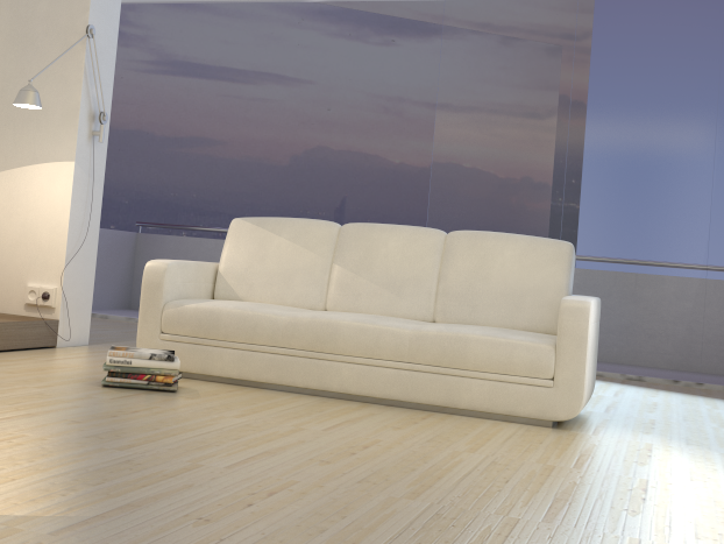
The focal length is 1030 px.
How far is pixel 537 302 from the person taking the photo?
513 cm

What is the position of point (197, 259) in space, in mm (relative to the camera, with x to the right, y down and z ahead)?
(-1558, -120, 9687)

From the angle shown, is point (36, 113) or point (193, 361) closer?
point (193, 361)

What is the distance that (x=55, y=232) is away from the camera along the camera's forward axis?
19.4ft

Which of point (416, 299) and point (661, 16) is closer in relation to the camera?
point (416, 299)

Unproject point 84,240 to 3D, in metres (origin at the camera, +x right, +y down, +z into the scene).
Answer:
(-1.64, -0.18, 6.01)

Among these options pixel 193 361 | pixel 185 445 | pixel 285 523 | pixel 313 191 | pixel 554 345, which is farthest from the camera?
pixel 313 191

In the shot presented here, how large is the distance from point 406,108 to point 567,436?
9842 millimetres

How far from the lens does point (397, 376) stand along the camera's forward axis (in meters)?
4.74

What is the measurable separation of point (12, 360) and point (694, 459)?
317 centimetres

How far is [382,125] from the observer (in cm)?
1365

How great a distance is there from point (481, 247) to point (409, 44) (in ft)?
29.4

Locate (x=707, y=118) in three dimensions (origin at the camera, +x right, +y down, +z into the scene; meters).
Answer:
(2.41, -1.08, 7.42)

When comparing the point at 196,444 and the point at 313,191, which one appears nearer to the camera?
the point at 196,444

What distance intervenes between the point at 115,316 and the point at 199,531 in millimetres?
6597

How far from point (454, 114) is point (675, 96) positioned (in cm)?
158

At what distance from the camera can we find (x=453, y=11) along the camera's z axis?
7938 mm

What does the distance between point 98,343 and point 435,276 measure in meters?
2.36

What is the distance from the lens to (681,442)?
14.9 feet

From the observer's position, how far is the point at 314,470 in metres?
3.11

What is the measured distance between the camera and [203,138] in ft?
41.6

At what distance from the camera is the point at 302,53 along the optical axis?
43.2 ft

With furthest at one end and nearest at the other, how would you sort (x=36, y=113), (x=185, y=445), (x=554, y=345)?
(x=36, y=113) > (x=554, y=345) > (x=185, y=445)
